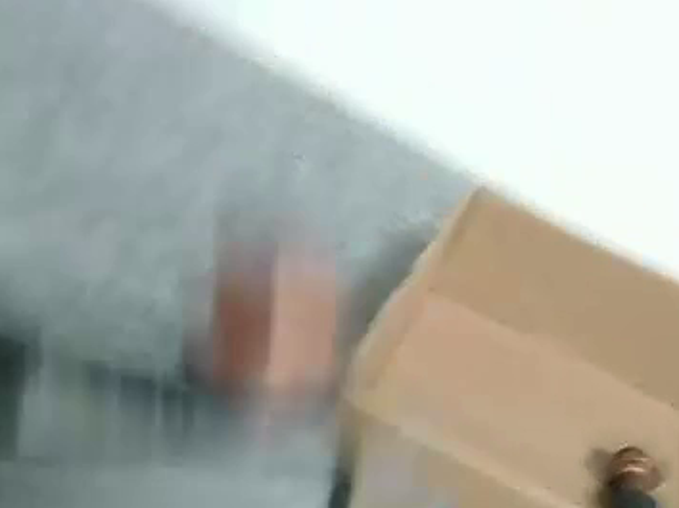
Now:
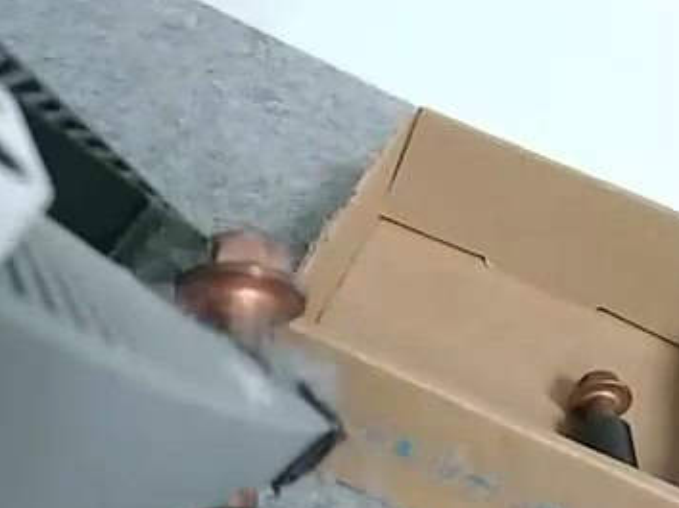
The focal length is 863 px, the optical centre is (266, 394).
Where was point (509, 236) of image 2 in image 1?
[554, 313]
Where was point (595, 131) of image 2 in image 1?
[643, 213]
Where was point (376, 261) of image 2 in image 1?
[427, 331]
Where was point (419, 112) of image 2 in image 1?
[475, 193]
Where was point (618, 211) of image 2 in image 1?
[659, 296]
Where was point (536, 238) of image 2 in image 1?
[580, 316]
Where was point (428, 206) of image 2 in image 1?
[478, 281]
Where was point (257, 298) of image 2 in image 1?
moved
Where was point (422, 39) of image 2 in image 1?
[481, 120]
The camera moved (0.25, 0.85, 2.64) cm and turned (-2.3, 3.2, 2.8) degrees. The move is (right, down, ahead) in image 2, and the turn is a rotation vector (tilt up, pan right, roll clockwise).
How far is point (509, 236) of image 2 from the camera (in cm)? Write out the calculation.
Match in image 1: (554, 313)
Lens distortion: small
Corrected for the turn = (554, 313) rotated by (2.3, -3.2, -2.8) degrees = (498, 267)
Disparity in y = 267 - 236 = 31 px
Pixels from centre = 267 - 394 = -127 px
Depth = (focal length × move down - pixels from centre × move ahead) / disparity = (863 × 0.85 - (-127) × 2.64) / 31 = (733.55 - (-335.28)) / 31 = 1068.83 / 31 = 34.5 cm
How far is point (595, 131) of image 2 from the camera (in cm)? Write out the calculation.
Match in image 1: (643, 213)
Lens distortion: small
Corrected for the turn = (643, 213) rotated by (2.3, -3.2, -2.8) degrees = (580, 164)
Disparity in y = 164 - 131 = 33 px
Pixels from centre = 164 - 394 = -230 px
Depth = (focal length × move down - pixels from centre × move ahead) / disparity = (863 × 0.85 - (-230) × 2.64) / 33 = (733.55 - (-607.2)) / 33 = 1340.75 / 33 = 40.6 cm
